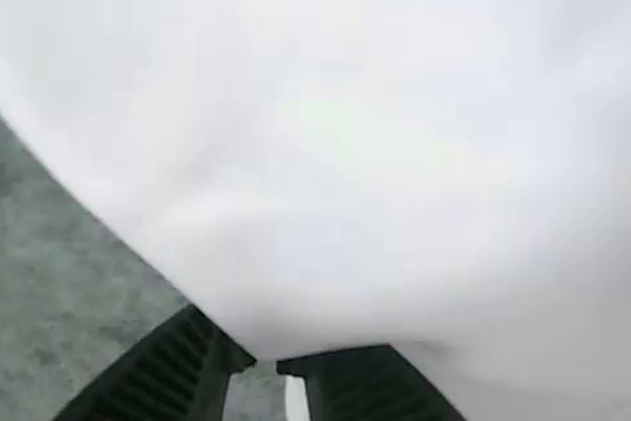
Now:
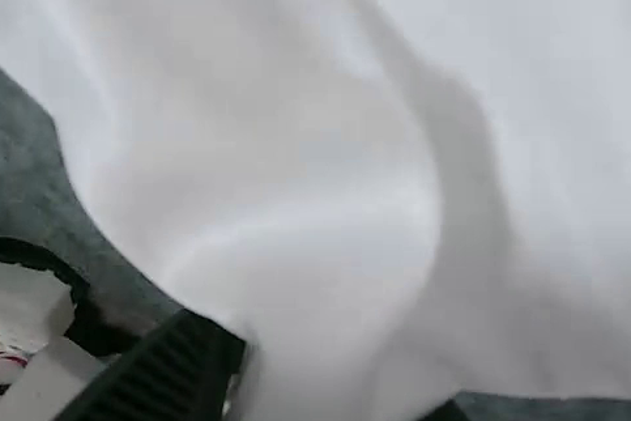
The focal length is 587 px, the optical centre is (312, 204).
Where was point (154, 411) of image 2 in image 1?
on the gripper
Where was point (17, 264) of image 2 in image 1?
out of view
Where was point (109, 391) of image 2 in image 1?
on the gripper
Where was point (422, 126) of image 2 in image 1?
out of view
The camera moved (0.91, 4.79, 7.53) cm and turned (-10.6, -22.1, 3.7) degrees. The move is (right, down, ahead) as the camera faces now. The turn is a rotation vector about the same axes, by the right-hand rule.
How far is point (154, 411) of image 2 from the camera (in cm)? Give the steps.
Same point in image 1: it moves with the camera, so can't triangulate
Estimated depth ≈ 9.0 cm
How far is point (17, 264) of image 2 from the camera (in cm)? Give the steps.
Same point in image 1: out of view, so can't triangulate
Estimated depth ≈ 20.6 cm
